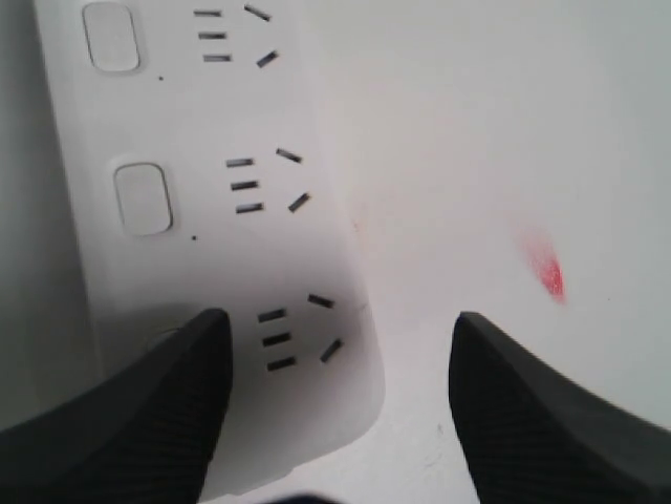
The rounded-square white switch at 141,183, length end to end, in cm? -> ~1.8 centimetres.
what is distance of the rounded-square white switch at 141,183 to the camera
Give it in cm. -> ~12.5 centimetres.
